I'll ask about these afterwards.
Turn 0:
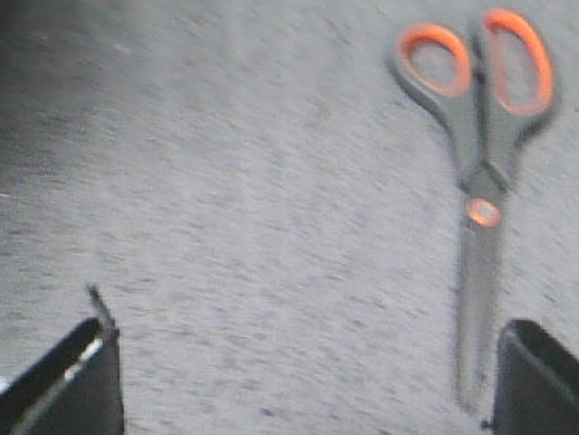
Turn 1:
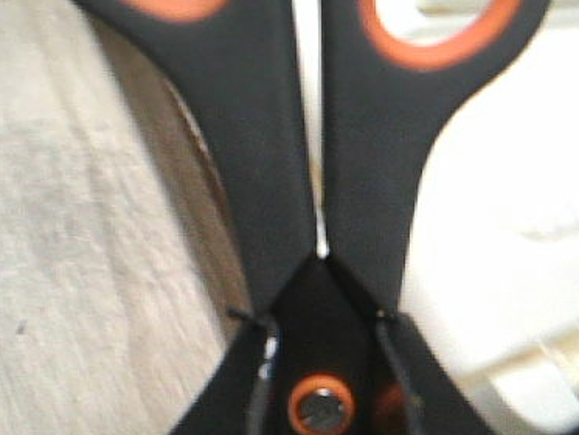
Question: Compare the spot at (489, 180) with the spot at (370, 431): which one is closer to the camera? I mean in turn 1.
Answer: spot at (370, 431)

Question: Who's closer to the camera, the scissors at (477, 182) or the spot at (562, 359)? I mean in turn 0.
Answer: spot at (562, 359)

